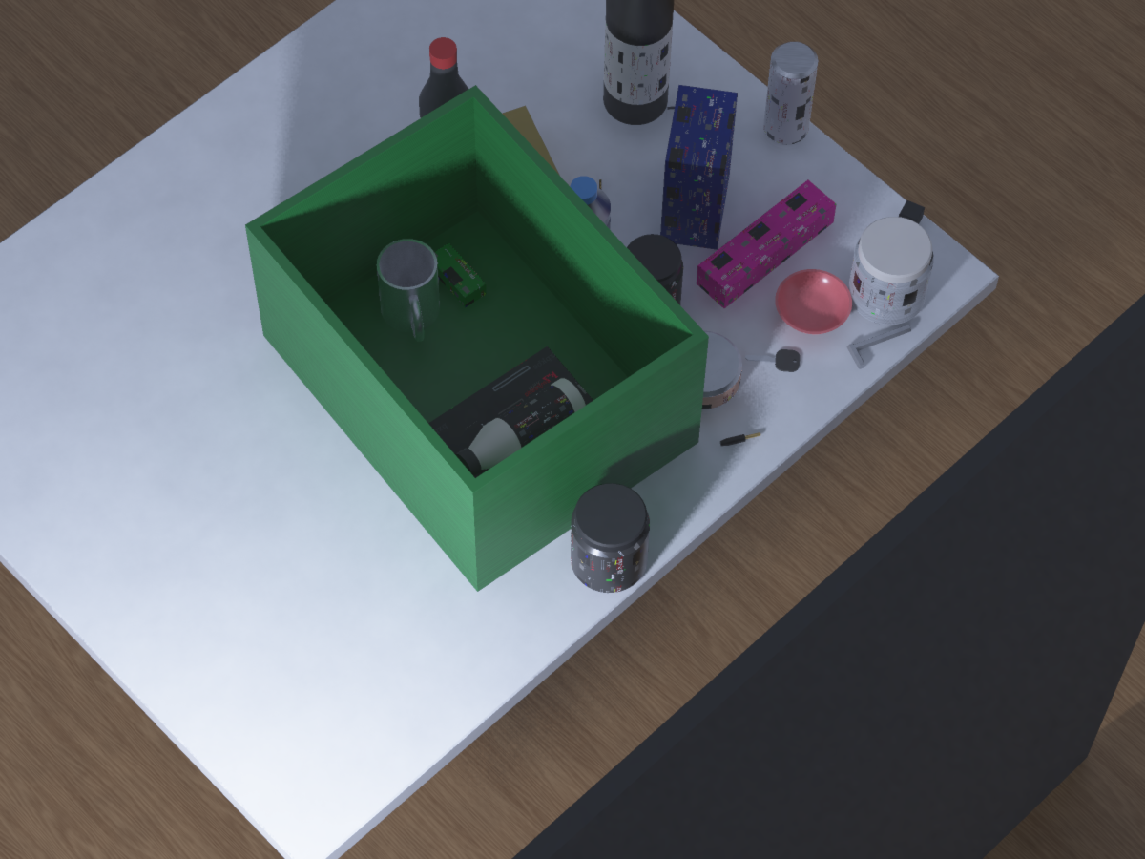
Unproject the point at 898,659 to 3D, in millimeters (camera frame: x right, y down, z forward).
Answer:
(305, 215, 2615)

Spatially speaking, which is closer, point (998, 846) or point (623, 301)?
point (623, 301)

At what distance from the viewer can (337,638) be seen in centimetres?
292.4

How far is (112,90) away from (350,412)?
153.1cm

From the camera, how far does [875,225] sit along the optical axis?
120.79 inches

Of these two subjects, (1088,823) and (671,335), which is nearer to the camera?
(671,335)

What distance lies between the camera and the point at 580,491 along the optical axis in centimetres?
293.2

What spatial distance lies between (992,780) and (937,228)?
693mm

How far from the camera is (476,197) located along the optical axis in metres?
3.165

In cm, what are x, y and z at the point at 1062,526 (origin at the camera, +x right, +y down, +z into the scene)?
(48.2, 9.5, 274.9)

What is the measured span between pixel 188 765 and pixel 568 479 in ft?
3.626

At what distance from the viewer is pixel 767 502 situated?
3.988 meters

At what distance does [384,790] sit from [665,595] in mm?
1130

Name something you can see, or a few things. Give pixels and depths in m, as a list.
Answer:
- box (765, 243): 3.127 m
- hex key (872, 342): 3.101 m

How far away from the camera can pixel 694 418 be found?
298.7 centimetres

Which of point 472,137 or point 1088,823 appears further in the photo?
point 1088,823

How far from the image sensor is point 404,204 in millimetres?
3073

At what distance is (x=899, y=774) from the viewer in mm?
2967
